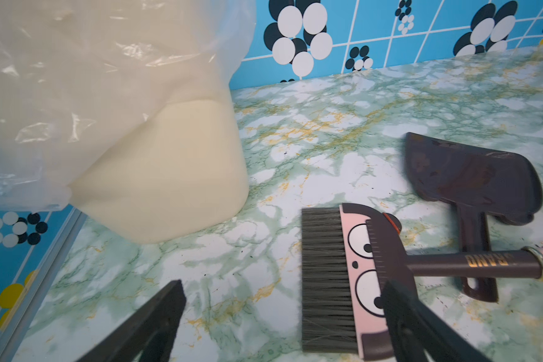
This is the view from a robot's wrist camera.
Measured along the approach axis, the fingertips are short of the glossy dark brown dustpan by 20.0 centimeters.
Measured sideways from the fingers, the position of the glossy dark brown dustpan is 29.2 centimeters right.
